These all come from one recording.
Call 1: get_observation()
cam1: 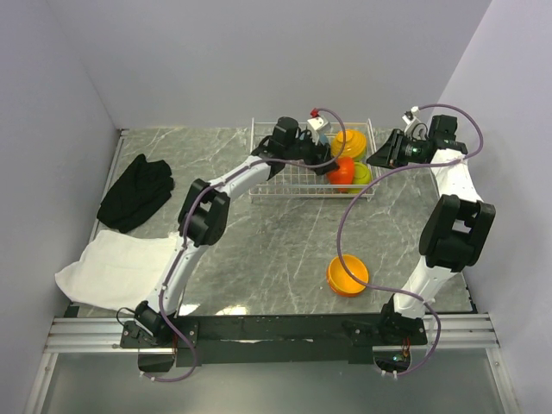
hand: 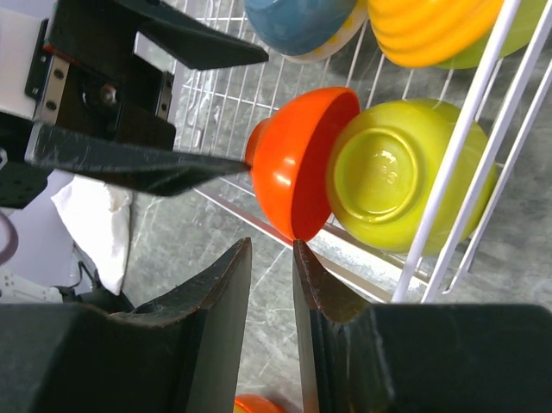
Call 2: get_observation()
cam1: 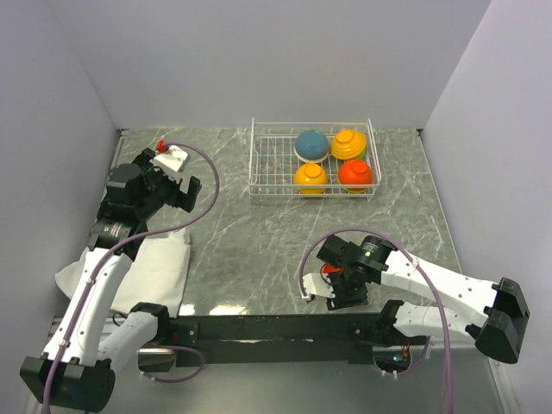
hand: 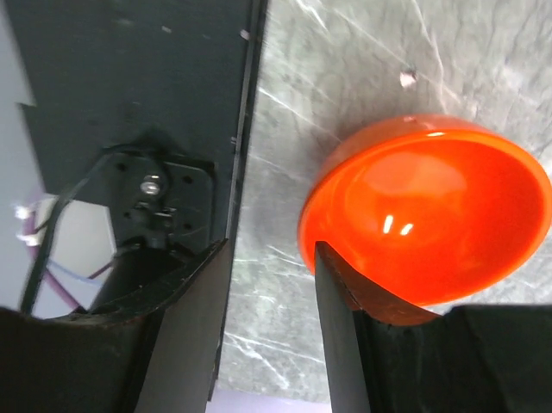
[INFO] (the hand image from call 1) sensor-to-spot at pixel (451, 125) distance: 0.200 metres
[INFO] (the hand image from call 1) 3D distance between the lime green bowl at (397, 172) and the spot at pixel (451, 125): 0.042 metres
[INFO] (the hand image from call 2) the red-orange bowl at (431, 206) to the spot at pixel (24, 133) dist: 0.244 metres
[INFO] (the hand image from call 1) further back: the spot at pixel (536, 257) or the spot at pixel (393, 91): the spot at pixel (393, 91)
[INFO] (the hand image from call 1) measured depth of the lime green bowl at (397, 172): 0.202 metres
